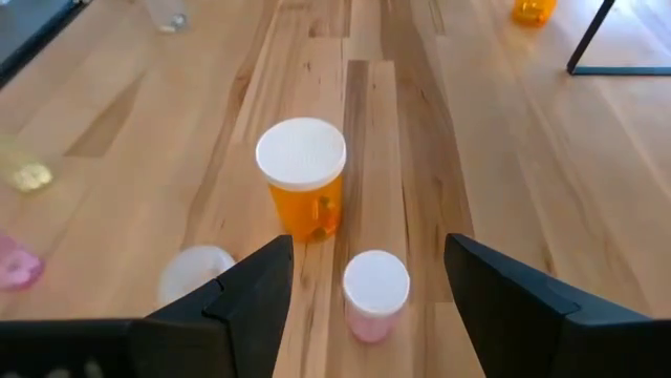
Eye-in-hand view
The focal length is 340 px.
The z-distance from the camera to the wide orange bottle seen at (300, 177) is 162mm.
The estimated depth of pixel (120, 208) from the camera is 229mm.
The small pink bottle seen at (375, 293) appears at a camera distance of 132mm.
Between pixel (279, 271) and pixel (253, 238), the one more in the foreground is pixel (279, 271).
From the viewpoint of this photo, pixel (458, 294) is 96mm away.
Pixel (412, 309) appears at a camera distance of 186mm.
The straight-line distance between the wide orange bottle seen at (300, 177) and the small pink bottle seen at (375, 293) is 64mm.
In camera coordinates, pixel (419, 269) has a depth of 200mm.
